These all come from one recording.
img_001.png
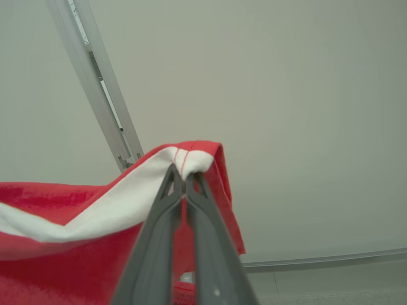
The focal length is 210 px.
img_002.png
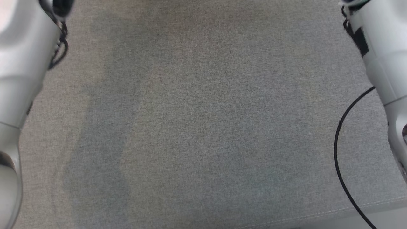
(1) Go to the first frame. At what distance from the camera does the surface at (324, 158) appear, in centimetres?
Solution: Approx. 48.9 centimetres
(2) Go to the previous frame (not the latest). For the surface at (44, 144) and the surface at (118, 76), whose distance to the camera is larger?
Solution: The surface at (44, 144)
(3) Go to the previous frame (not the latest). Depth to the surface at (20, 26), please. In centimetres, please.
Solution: Approx. 36.9 centimetres
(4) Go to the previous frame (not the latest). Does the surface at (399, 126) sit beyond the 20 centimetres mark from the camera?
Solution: Yes
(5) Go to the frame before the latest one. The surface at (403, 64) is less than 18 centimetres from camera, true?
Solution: No
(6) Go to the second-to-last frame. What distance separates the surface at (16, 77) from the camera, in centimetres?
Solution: Approx. 41.2 centimetres
